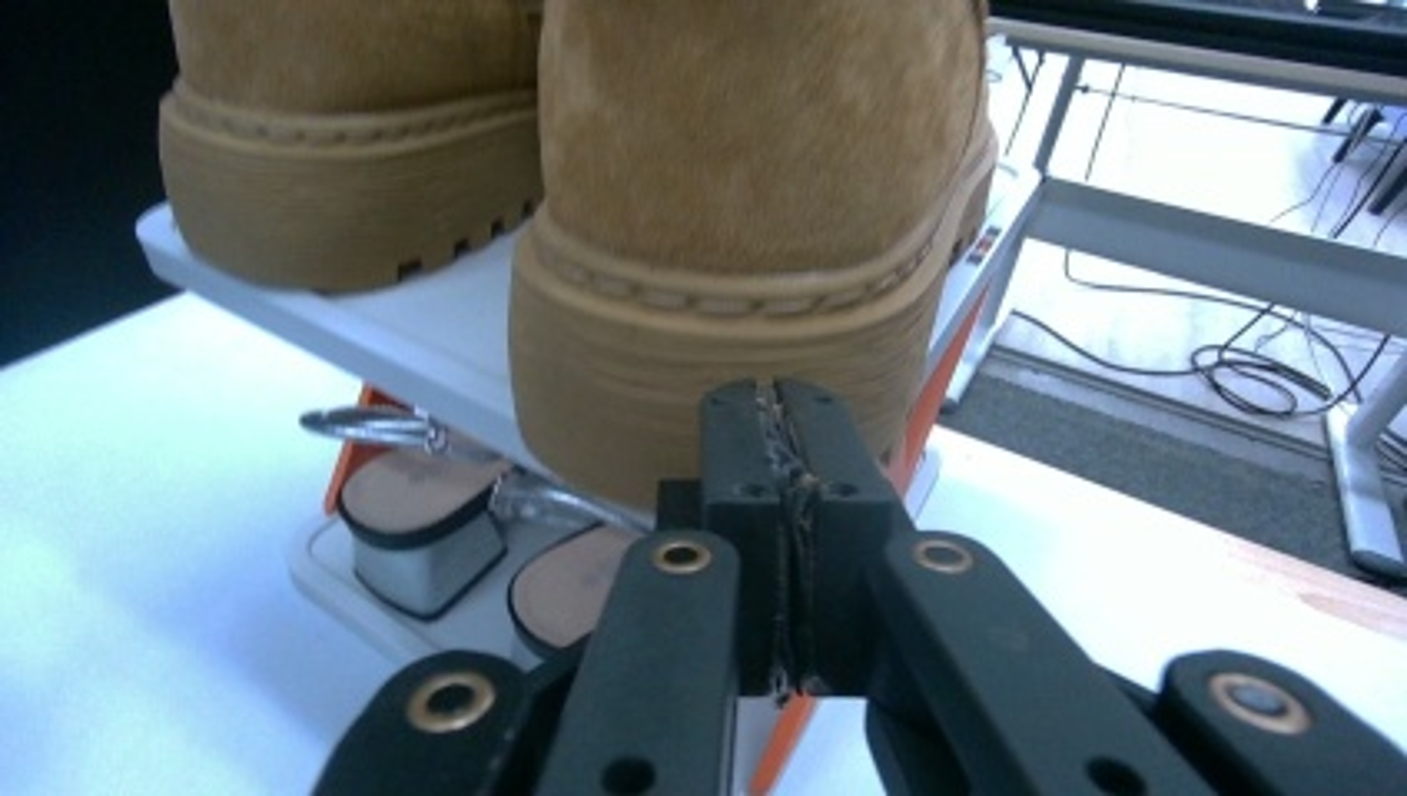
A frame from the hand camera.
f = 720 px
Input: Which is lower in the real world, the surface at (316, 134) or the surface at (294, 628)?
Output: the surface at (294, 628)
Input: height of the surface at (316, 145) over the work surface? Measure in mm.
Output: 210 mm
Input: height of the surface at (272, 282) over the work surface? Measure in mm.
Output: 175 mm
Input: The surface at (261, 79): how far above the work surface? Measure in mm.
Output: 225 mm
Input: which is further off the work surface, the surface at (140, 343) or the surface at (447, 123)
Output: the surface at (447, 123)
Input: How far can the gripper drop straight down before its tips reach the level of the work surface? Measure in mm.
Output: 204 mm
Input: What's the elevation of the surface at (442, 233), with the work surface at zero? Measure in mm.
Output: 180 mm
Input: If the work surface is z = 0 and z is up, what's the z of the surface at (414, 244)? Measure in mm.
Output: 180 mm
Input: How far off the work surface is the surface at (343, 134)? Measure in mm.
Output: 212 mm
